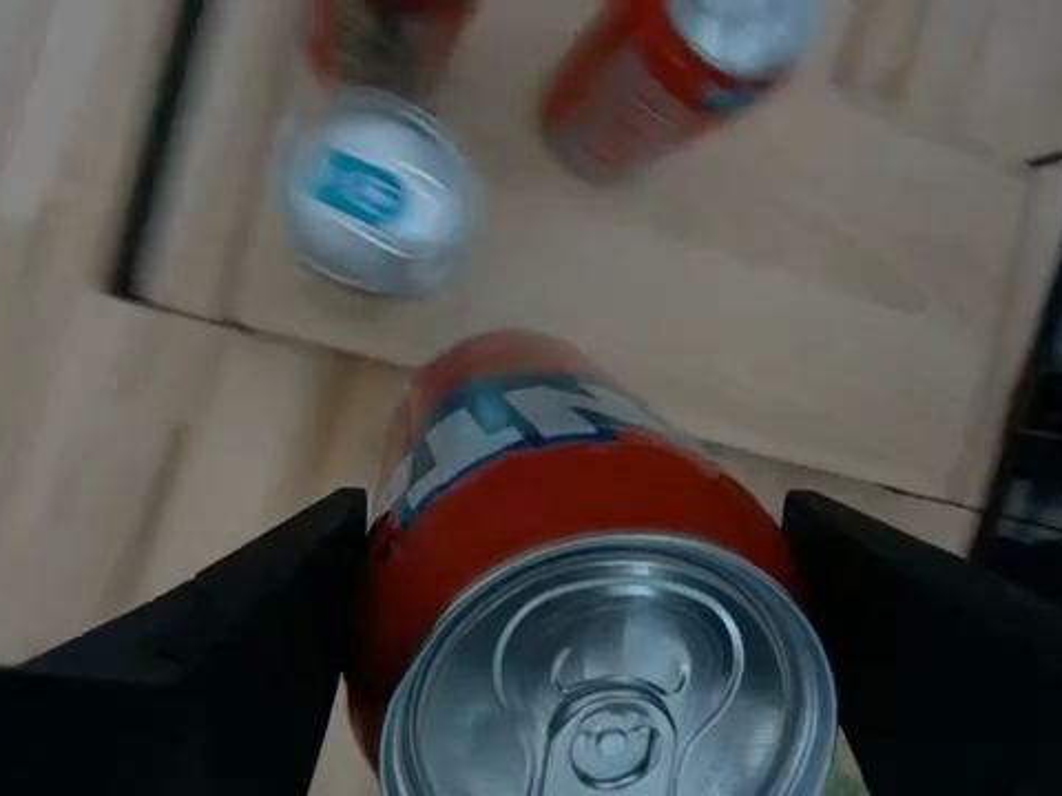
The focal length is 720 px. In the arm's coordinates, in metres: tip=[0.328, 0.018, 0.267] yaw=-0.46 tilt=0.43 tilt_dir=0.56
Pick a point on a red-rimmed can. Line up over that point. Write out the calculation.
Red-rimmed can: pixel (582, 575)
Going straight down, the gripper lands at: (577, 529)
Offset right in the image ~ -0.010 m
Offset up in the image ~ 0.000 m
Image right, in the arm's axes = (cos(yaw), sin(yaw)) = (cos(-0.46), sin(-0.46)) = (0.896, -0.444)
Image up, in the arm's axes = (-sin(yaw), cos(yaw)) = (0.444, 0.896)
Move = offset right * image right + offset up * image up = -0.010 * (0.896, -0.444) + 0.000 * (0.444, 0.896) = (-0.009, 0.004) m
Target = tip + move = (0.328, 0.018) + (-0.009, 0.004) = (0.319, 0.022) m
Length of the move = sqrt((-0.009)**2 + 0.004**2) = 0.010 m
Lined up already (within 0.02 m)? 0.010 < 0.02, so yes
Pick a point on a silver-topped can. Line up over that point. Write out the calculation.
Silver-topped can: pixel (377, 186)
Going straight down, the gripper lands at: (577, 529)
Offset right in the image ~ -0.026 m
Offset up in the image ~ 0.080 m
Image right, in the arm's axes = (cos(yaw), sin(yaw)) = (cos(-0.46), sin(-0.46)) = (0.896, -0.444)
Image up, in the arm's axes = (-sin(yaw), cos(yaw)) = (0.444, 0.896)
Move = offset right * image right + offset up * image up = -0.026 * (0.896, -0.444) + 0.080 * (0.444, 0.896) = (0.012, 0.083) m
Target = tip + move = (0.328, 0.018) + (0.012, 0.083) = (0.340, 0.101) m
Length of the move = sqrt(0.012**2 + 0.083**2) = 0.084 m
Lined up already (within 0.02 m)? 0.084 >= 0.02, so no
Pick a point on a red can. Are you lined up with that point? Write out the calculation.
Red can: pixel (675, 63)
Going straight down, the gripper lands at: (577, 529)
Offset right in the image ~ 0.069 m
Offset up in the image ~ 0.133 m
Image right, in the arm's axes = (cos(yaw), sin(yaw)) = (cos(-0.46), sin(-0.46)) = (0.896, -0.444)
Image up, in the arm's axes = (-sin(yaw), cos(yaw)) = (0.444, 0.896)
Move = offset right * image right + offset up * image up = 0.069 * (0.896, -0.444) + 0.133 * (0.444, 0.896) = (0.121, 0.089) m
Target = tip + move = (0.328, 0.018) + (0.121, 0.089) = (0.449, 0.107) m
Length of the move = sqrt(0.121**2 + 0.089**2) = 0.150 m
Lined up (within 0.02 m)? 0.150 >= 0.02, so no
